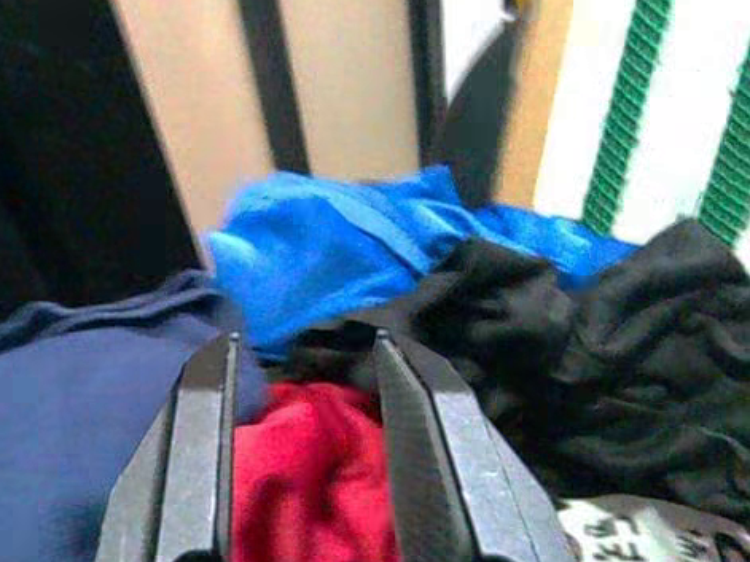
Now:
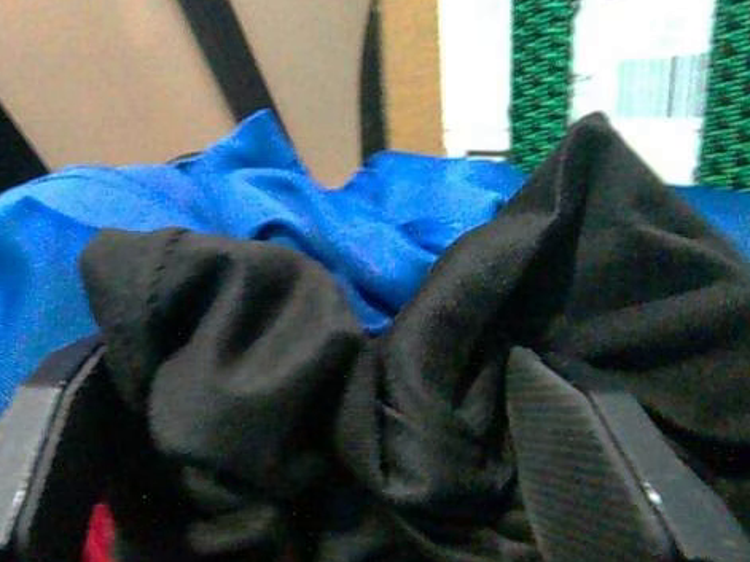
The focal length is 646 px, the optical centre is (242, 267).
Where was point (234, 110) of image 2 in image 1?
[264, 124]
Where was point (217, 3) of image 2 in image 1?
[269, 29]
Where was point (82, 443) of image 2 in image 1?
on the gripper
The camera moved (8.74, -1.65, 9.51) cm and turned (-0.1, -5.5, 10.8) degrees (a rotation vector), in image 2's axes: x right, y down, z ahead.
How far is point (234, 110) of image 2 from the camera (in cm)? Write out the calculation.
In image 1: (264, 124)
Lens distortion: small
Without the rotation = (264, 124) rotated by (0.1, 5.5, -10.8) degrees = (299, 115)
Shift in x = 299 - 234 = 65 px
Pixels from centre = 299 - 242 = 57 px
Depth = (focal length * move right - pixels from centre * move ahead) / shift = (646 * 8.74 - 57 * 9.51) / 65 = (5646.04 - 542.07) / 65 = 5103.97 / 65 = 78.5 cm
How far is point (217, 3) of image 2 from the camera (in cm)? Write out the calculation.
In image 1: (269, 29)
Lens distortion: small
Without the rotation = (269, 29) rotated by (0.1, 5.5, -10.8) degrees = (286, 20)
Shift in x = 286 - 217 = 69 px
Pixels from centre = 286 - 242 = 44 px
Depth = (focal length * move right - pixels from centre * move ahead) / shift = (646 * 8.74 - 44 * 9.51) / 69 = (5646.04 - 418.44) / 69 = 5227.6 / 69 = 75.8 cm
